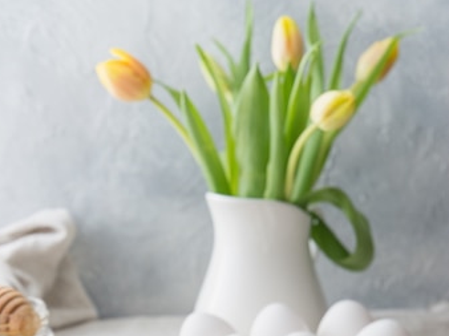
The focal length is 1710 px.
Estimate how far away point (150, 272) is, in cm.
159.6
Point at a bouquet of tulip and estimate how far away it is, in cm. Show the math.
Position in the image: (271, 120)
Edges: (112, 51), (369, 229)
Size in pixels = sqrt((369 - 112)**2 + (229 - 51)**2) = 313 px
Physical size ~ 25.1 cm
Depth = focal length * physical size / size in pixels = 1710 * 25.1 / 313 = 137.1 cm
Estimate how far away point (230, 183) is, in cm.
140.2
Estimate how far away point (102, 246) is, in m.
1.592
